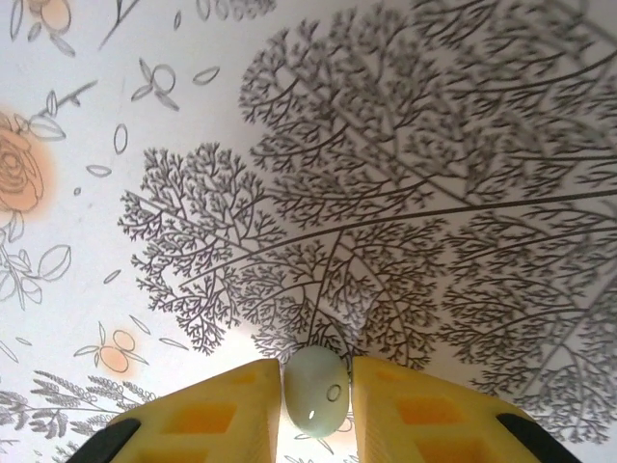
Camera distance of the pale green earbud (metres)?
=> 0.090 meters
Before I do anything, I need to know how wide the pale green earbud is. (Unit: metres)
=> 0.016 meters
